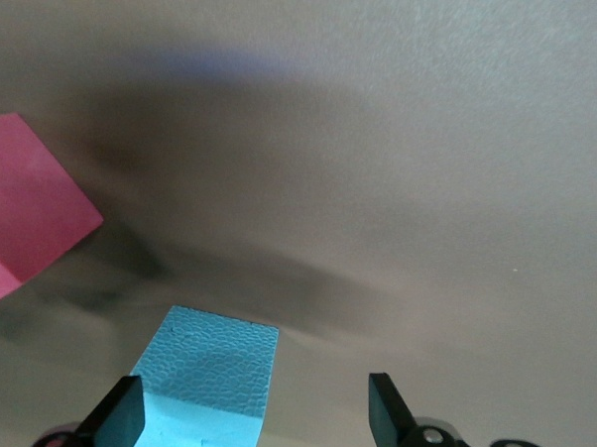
Q: From the camera's view, a person staring at the pink block at pixel <27, 213> hears 'look at the sky blue block at pixel <205, 366>'. Which way do they turn, right or left?
A: Right
Q: Numbering the items starting from the image's right edge, which gets number 1, the pink block at pixel <27, 213> or the sky blue block at pixel <205, 366>?
A: The sky blue block
Q: If the robot collected items in top-down order as shown in the photo, which of the sky blue block at pixel <205, 366> or the pink block at pixel <27, 213> would be collected earlier?
A: The pink block
